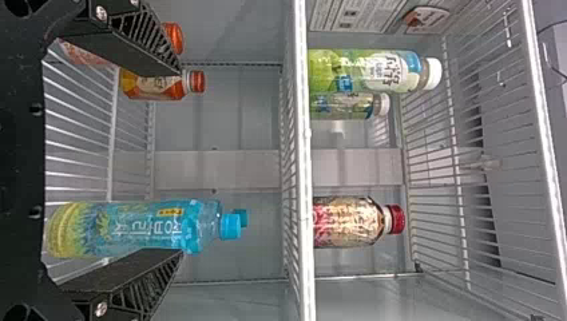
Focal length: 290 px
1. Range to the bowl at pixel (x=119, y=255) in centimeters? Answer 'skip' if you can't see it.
skip
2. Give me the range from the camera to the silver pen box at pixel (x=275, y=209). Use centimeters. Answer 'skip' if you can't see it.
skip
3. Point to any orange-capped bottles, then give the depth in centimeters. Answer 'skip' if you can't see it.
(x=155, y=87), 46.9 centimetres
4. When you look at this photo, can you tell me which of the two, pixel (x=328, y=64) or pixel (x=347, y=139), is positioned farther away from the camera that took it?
Pixel (x=347, y=139)
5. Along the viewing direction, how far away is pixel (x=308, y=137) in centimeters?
Around 30.7 centimetres
